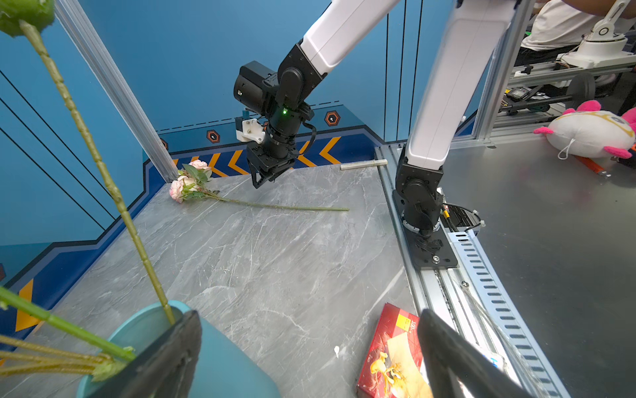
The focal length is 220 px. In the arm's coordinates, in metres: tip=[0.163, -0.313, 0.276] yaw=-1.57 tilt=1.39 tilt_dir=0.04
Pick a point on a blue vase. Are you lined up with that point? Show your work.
Blue vase: at (228, 375)
Where the gripper would land if it went straight down: below the image
Offset right in the image ≈ -0.083 m
Offset up in the image ≈ 0.016 m
Image right, in the arm's axes = (cos(yaw), sin(yaw)) = (cos(-1.57), sin(-1.57)) = (0.001, -1.000)
Image up, in the arm's axes = (-sin(yaw), cos(yaw)) = (1.000, 0.001)
Move = offset right × image right + offset up × image up = -0.083 × (0.001, -1.000) + 0.016 × (1.000, 0.001) = (0.016, 0.083) m
New position = tip + move = (0.163, -0.313) + (0.016, 0.083) = (0.179, -0.230) m
Length of the move = √(0.016² + 0.083²) = 0.085 m
Lined up (within 0.02 m)? 0.085 ≥ 0.02, so no
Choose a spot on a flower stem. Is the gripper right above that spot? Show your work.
Flower stem: at (98, 343)
Where the gripper would land if it went straight down: below the image
Offset right in the image ≈ -0.148 m
Offset up in the image ≈ 0.019 m
Image right, in the arm's axes = (cos(yaw), sin(yaw)) = (cos(-1.57), sin(-1.57)) = (0.001, -1.000)
Image up, in the arm's axes = (-sin(yaw), cos(yaw)) = (1.000, 0.001)
Move = offset right × image right + offset up × image up = -0.148 × (0.001, -1.000) + 0.019 × (1.000, 0.001) = (0.019, 0.148) m
New position = tip + move = (0.163, -0.313) + (0.019, 0.148) = (0.182, -0.165) m
Length of the move = √(0.019² + 0.148²) = 0.149 m
Lined up (within 0.02 m)? 0.149 ≥ 0.02, so no
